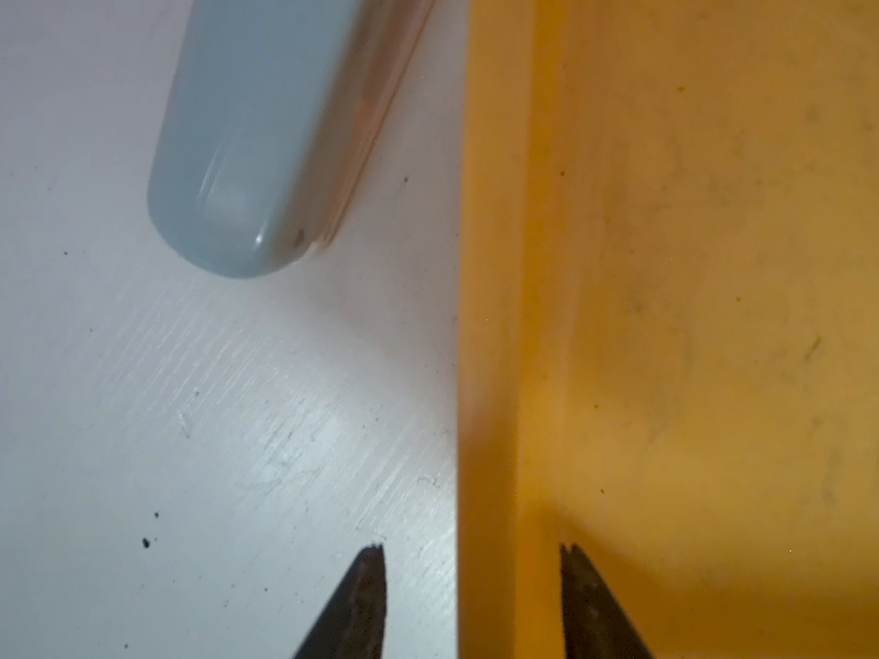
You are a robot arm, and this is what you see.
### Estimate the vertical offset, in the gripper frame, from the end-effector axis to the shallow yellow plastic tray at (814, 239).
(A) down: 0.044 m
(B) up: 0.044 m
(B)

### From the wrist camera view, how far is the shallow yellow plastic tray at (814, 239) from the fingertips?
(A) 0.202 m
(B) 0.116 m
(B)

